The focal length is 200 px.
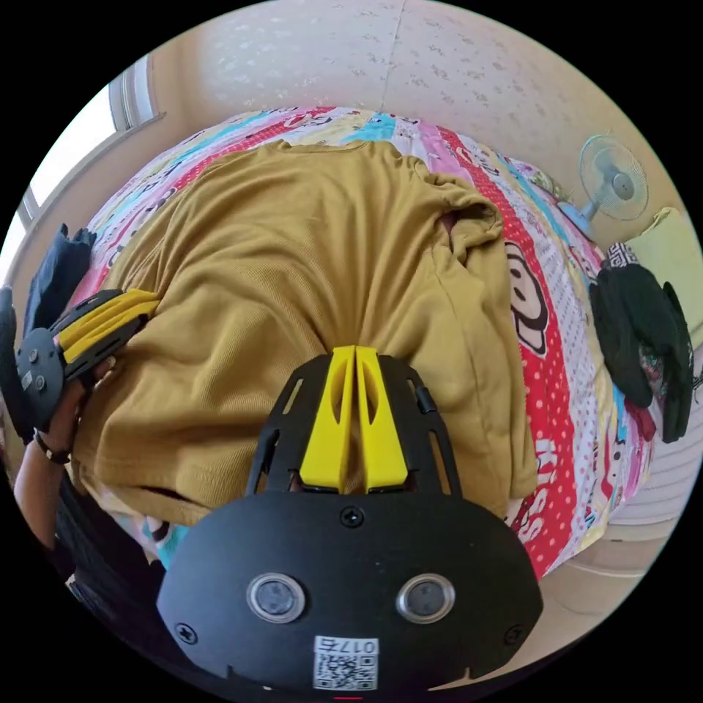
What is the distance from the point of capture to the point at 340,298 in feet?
0.555

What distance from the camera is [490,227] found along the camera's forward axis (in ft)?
0.659

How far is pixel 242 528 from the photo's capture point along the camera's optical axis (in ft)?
0.125

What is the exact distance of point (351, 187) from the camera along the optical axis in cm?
23.0

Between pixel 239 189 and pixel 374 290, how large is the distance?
0.787 ft

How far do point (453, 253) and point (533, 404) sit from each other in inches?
7.19

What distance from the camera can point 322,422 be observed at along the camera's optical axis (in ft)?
0.252

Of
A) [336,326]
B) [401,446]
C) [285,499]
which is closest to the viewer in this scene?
[285,499]

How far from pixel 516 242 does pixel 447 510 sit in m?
0.416

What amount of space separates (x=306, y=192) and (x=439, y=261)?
0.192 metres

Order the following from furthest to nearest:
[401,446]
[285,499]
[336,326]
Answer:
1. [336,326]
2. [401,446]
3. [285,499]

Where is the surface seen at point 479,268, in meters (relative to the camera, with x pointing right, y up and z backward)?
(0.143, 0.100, -0.191)

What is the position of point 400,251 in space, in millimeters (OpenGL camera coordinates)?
(51, 109, -192)

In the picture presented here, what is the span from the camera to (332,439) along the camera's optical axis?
7.0 cm

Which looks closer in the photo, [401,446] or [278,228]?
[401,446]

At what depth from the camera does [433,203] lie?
0.214m

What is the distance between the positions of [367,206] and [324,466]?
0.272 m

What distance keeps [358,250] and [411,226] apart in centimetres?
7.7

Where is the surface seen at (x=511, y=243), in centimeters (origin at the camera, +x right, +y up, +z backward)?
(26.9, 19.1, -25.0)

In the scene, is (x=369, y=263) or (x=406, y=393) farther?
(x=369, y=263)

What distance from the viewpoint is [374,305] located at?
0.171 meters

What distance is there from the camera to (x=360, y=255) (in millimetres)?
189

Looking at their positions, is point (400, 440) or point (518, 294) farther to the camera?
point (518, 294)
